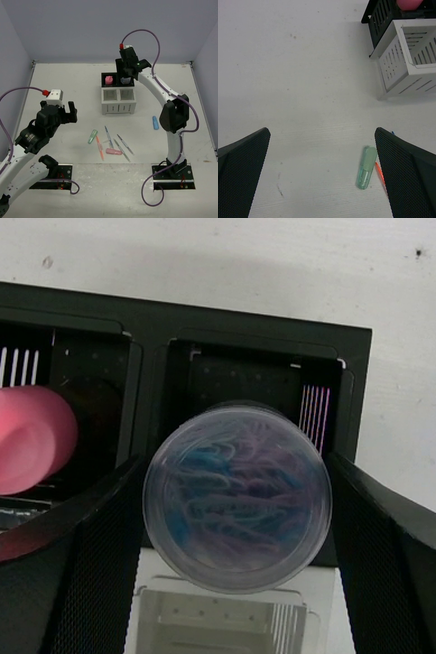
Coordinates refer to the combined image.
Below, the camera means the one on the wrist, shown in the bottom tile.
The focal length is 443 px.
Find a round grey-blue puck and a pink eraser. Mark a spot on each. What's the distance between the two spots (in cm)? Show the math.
Round grey-blue puck: at (239, 511), depth ≈ 14.4 cm
Pink eraser: at (12, 441), depth ≈ 16.1 cm
Gap across the image ≈ 8.6 cm
Depth gap = 16.1 − 14.4 = 1.7 cm
Total distance = √(gap across the image² + depth gap²) = √(8.6² + 1.7²) = 8.8 cm
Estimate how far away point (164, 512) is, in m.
0.14
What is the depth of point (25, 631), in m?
0.06
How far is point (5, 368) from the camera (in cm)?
22.1
